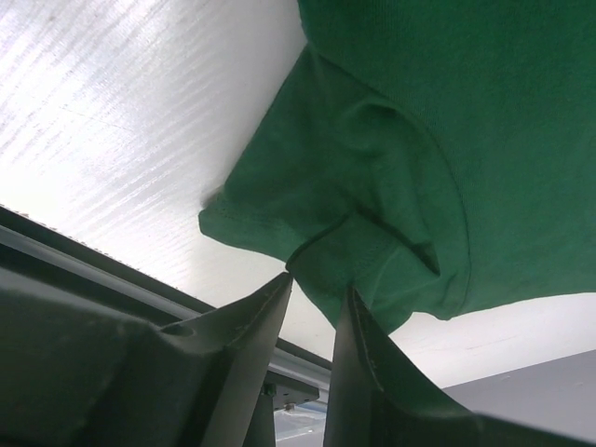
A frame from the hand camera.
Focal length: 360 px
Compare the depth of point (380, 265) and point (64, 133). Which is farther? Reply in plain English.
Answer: Point (380, 265) is the more distant one.
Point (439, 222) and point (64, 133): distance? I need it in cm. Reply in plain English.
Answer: approx 16.0 centimetres
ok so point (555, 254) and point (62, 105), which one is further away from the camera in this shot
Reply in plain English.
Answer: Point (555, 254), by depth.
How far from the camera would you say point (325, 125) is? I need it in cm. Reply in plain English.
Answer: About 12.8 centimetres.
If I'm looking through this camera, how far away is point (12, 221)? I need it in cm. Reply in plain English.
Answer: Around 16.0 centimetres.
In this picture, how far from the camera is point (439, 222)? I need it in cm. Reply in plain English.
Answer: Close to 17.4 centimetres.
